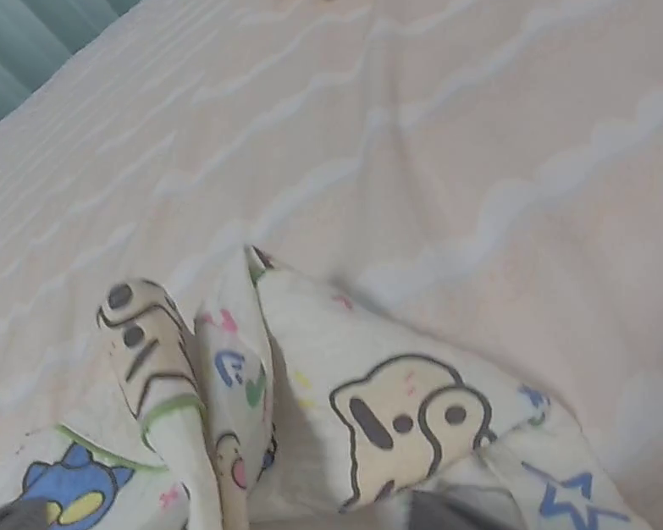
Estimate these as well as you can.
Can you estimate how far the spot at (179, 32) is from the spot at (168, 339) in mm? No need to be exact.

518 mm

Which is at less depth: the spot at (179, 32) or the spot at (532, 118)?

the spot at (532, 118)

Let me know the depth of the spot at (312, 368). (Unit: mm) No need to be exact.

118 mm

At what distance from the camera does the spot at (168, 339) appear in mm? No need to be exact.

109 mm

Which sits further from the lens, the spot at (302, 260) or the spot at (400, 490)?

the spot at (302, 260)

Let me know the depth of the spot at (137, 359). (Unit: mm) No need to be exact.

102 mm

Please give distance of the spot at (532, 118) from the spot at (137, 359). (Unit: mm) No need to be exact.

174 mm

